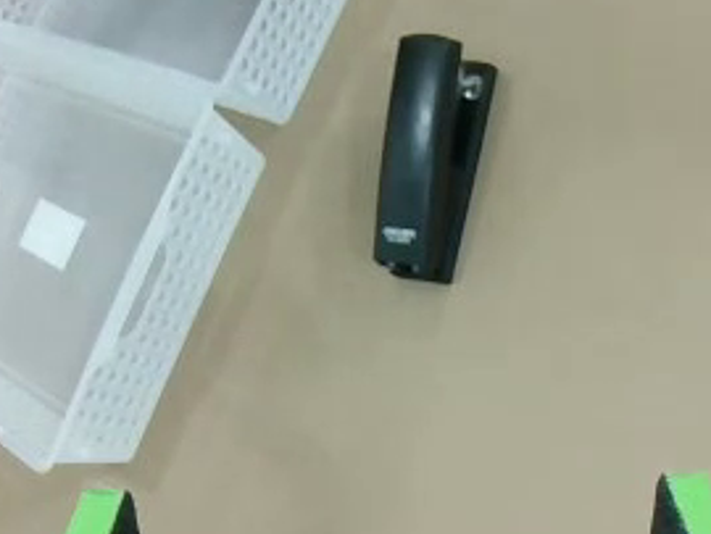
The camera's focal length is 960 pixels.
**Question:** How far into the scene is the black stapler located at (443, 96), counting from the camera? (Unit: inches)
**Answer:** 17.7

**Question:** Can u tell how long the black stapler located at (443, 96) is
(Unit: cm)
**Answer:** 11.6

